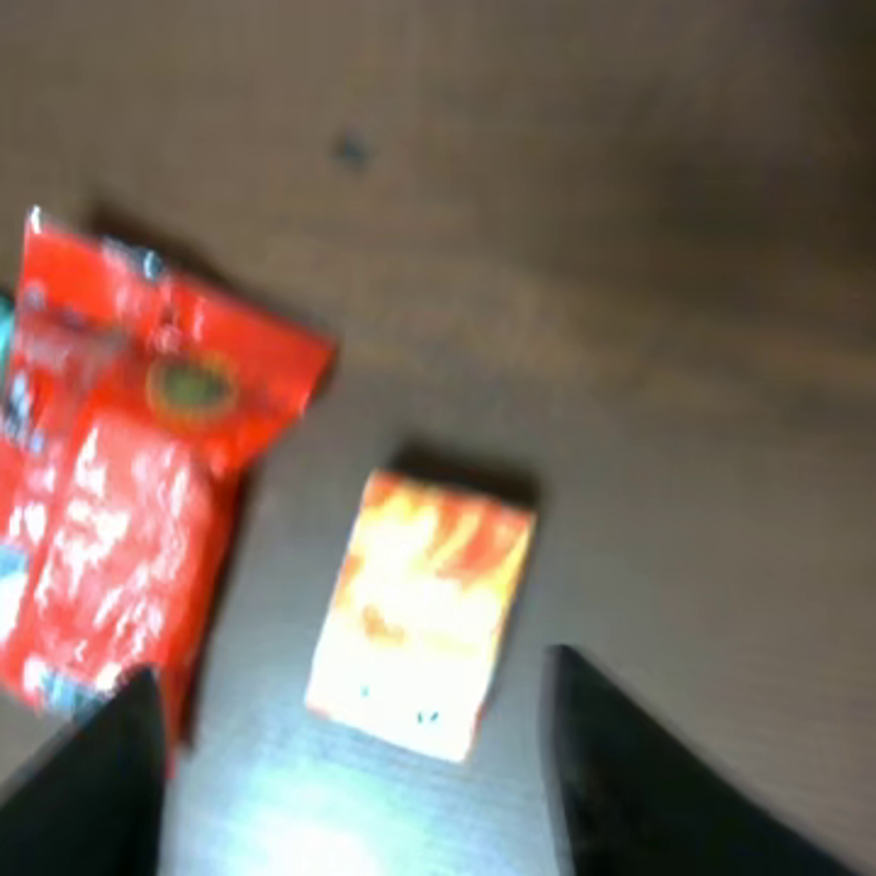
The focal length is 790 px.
Estimate the distance from the camera to the small orange box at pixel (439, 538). [meters] Round it. Number only. 0.23
How far is it from the fingertips to the red packet at pixel (164, 378)? [meters] Round it. Number only. 0.18
Give the horizontal offset in the image from the fingertips to the small orange box. [meters] Round it. 0.03 right
